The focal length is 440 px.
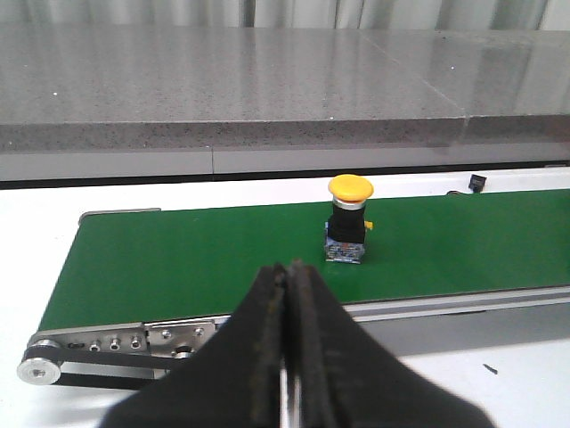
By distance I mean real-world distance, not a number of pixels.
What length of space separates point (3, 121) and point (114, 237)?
27.8 cm

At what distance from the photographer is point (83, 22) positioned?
107.1 centimetres

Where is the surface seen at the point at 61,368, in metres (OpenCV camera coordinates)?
(-0.154, 0.120, 0.303)

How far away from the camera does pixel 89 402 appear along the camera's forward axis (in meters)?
0.346

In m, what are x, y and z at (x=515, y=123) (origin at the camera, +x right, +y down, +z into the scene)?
(0.346, -0.106, 0.663)

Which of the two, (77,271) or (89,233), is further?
(89,233)

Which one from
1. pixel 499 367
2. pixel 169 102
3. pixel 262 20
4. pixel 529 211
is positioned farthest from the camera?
pixel 262 20

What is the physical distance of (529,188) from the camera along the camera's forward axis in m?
0.665

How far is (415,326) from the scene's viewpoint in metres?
0.427

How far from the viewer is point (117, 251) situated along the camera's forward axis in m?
0.397

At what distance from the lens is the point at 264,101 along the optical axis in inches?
26.22

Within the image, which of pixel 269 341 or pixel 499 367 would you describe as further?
pixel 499 367

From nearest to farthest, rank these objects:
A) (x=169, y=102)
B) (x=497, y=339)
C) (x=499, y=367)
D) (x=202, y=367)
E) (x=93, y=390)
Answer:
1. (x=202, y=367)
2. (x=93, y=390)
3. (x=499, y=367)
4. (x=497, y=339)
5. (x=169, y=102)

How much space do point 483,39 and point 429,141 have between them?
63.0 centimetres

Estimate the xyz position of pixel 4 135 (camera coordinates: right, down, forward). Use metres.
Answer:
(-0.357, -0.075, 0.561)

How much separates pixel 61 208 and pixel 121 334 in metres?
0.310

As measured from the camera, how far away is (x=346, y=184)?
373 mm

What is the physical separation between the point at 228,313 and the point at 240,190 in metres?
0.302

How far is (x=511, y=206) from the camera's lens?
1.607 ft

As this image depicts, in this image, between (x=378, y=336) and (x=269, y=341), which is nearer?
(x=269, y=341)

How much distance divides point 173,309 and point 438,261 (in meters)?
0.237

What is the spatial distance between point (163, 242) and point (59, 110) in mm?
313

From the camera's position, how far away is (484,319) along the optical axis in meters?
0.437
